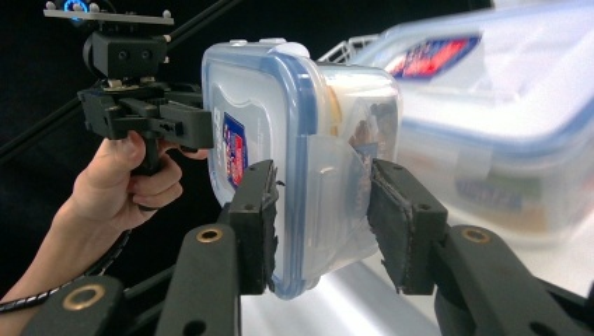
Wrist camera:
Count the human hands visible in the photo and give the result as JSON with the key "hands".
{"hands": 1}
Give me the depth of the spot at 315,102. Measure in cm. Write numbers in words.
nine centimetres
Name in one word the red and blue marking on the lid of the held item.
Label
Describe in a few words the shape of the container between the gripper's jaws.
Rectangular with rounded corners
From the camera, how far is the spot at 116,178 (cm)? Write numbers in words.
twenty-three centimetres
